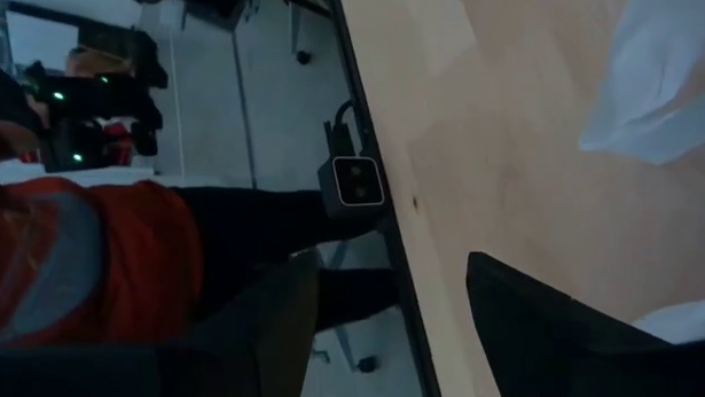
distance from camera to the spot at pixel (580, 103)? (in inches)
Looks like 7.9 in.

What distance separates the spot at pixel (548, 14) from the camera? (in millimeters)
It's about 213 mm away.

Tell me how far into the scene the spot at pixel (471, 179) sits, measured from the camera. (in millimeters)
About 256 mm from the camera.

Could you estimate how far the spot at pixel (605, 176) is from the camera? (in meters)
I'd estimate 0.190 m.

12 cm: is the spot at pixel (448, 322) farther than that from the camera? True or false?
True.

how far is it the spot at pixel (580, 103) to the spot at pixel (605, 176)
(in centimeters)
Close to 4.2 cm.

